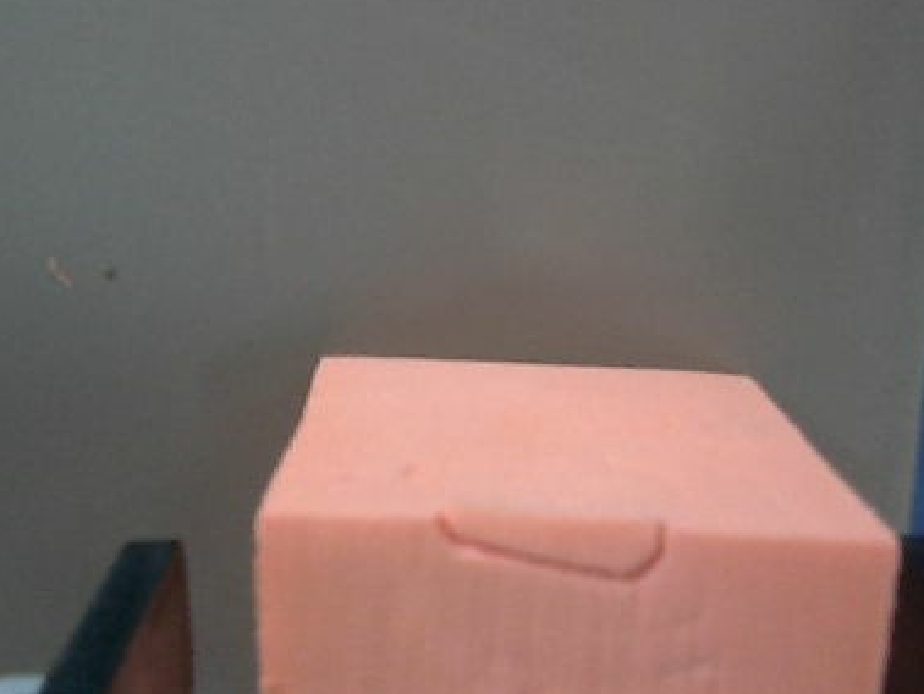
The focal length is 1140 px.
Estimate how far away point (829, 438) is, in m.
0.17
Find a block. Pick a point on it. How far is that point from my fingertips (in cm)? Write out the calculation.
Where the fingertips would meet: at (527, 569), depth ≈ 15.9 cm
Block: at (575, 607), depth ≈ 10.6 cm
Forward = object depth − fingertip depth = 10.6 − 15.9 = -5.3 cm
Right of the fingertips ≈ 0.1 cm
Down from the fingertips ≈ -0.9 cm
Total distance = √(forward² + right² + down²) = √((-5.3)² + 0.1² + (-0.9)²) = 5.4 cm
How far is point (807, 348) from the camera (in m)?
0.16
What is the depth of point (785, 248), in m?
0.16
